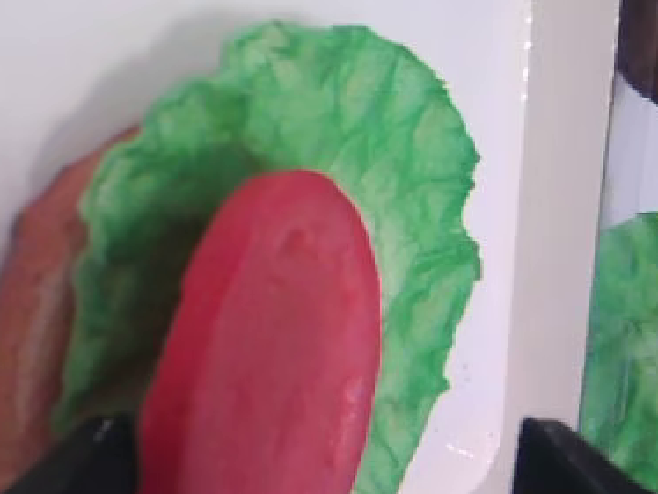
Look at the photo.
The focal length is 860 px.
(1) Need depth of the spot at pixel 166,429 from the camera. Give it in cm.
Solution: 11.9
(2) How long would a straight line from the spot at pixel 338,146 to the red tomato slice at pixel 266,396 be in cm?
Solution: 6.1
(3) Which is at less depth: the spot at pixel 505,447 or the red tomato slice at pixel 266,396?
Solution: red tomato slice at pixel 266,396
(4) Give an estimate of the distance between the spot at pixel 166,429 and the spot at pixel 505,447. Give it in cm.
Solution: 21.3
